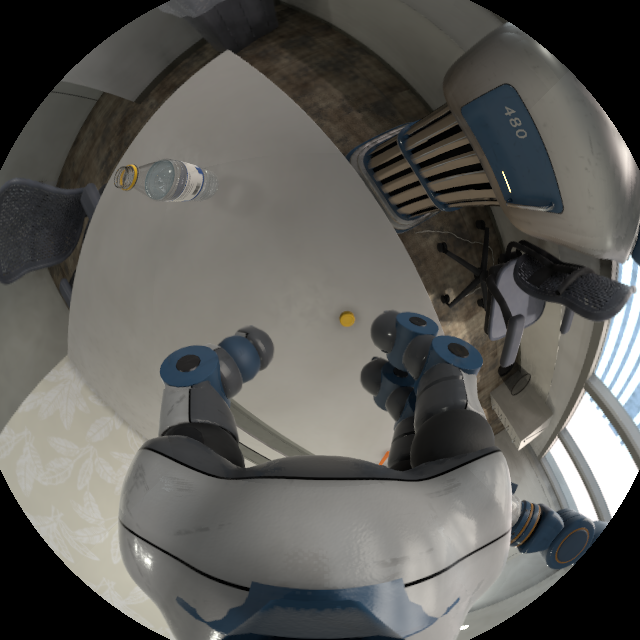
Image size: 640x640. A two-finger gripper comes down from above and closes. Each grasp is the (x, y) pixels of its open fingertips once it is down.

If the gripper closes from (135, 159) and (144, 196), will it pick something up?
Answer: Yes

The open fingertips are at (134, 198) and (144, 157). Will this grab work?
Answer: Yes

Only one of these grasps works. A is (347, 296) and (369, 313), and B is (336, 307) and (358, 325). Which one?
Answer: B

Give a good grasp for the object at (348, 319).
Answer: [[334, 320], [359, 314]]

